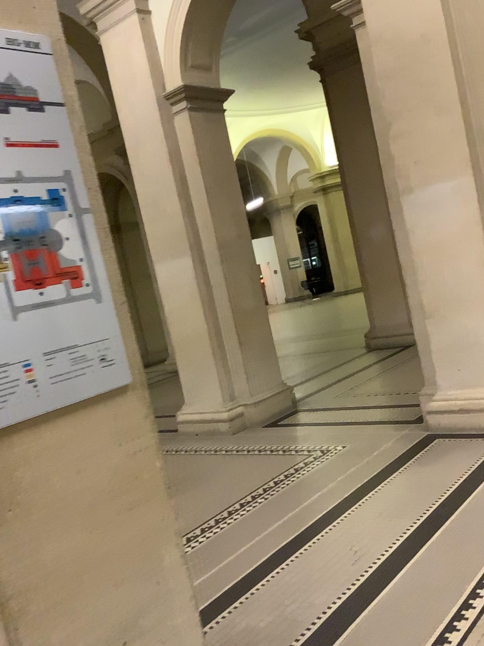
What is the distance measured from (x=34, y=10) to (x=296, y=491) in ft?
10.6

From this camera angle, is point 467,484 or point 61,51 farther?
point 467,484

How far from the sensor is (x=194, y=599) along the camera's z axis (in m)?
2.93

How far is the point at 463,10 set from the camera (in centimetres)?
446

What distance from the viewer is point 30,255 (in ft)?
5.11

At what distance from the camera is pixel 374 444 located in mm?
4829

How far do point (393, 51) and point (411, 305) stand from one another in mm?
1775

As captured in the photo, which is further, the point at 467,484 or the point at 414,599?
the point at 467,484

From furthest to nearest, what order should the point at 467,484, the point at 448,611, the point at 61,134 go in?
the point at 467,484 > the point at 448,611 > the point at 61,134

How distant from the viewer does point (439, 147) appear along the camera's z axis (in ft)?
14.7

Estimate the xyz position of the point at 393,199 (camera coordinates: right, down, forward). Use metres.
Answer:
(1.10, -0.90, 4.84)

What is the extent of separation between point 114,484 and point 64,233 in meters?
0.64

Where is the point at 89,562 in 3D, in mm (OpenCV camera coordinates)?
(-368, 578, 1585)

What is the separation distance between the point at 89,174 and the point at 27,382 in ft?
1.97

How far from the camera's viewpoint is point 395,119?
4.65 metres

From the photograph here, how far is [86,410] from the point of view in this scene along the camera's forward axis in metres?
1.63

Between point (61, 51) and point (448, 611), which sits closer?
point (61, 51)

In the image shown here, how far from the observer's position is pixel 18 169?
1.56 meters

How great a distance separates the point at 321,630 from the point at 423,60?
3.65 m

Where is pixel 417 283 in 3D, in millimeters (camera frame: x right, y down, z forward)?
(1275, -286, 4797)

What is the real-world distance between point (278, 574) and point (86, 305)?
194 cm

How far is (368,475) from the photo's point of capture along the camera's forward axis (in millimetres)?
4140

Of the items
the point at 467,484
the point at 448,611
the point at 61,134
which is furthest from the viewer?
the point at 467,484
